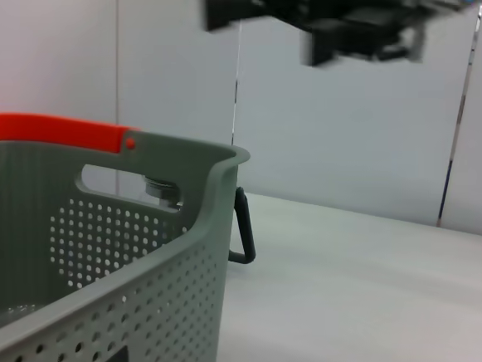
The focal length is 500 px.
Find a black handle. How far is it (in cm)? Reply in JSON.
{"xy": [241, 201], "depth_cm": 57.9}
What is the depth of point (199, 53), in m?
0.826
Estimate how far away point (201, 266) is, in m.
0.326
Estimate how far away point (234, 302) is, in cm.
54.9
